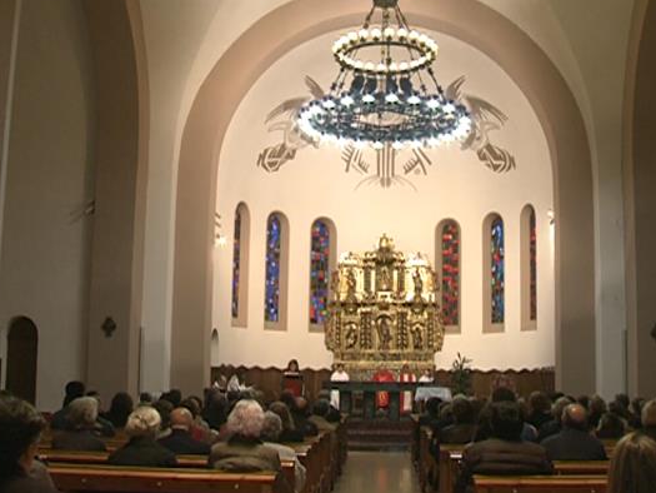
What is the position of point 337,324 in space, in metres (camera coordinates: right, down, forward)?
(0.21, 1.66, 21.23)

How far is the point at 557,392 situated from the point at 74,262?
691cm

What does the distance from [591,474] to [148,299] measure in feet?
31.5

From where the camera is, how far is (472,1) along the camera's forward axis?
612 inches

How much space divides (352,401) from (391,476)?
6.69m

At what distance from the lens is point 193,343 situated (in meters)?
15.0

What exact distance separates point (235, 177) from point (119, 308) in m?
7.57

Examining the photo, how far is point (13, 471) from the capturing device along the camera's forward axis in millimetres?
3122

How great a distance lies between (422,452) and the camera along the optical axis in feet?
38.5

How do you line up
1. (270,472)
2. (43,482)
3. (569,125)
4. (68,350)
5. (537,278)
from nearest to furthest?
(43,482) < (270,472) < (68,350) < (569,125) < (537,278)

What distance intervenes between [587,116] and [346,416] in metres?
6.00

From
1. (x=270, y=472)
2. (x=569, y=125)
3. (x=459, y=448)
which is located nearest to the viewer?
(x=270, y=472)

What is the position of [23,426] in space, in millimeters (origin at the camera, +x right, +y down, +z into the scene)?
(-948, 558, 3139)

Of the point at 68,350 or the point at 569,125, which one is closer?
the point at 68,350

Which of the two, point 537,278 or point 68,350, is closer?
point 68,350

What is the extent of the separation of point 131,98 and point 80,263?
7.49ft

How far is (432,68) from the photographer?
749 inches

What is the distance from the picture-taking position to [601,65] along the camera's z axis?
14034 millimetres

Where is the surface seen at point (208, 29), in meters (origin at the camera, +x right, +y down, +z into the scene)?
(-1.70, -3.08, 14.26)

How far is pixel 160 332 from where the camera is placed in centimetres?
1447

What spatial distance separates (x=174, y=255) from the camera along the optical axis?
1503 centimetres

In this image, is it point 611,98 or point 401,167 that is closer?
point 611,98

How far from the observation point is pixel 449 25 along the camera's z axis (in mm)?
15991
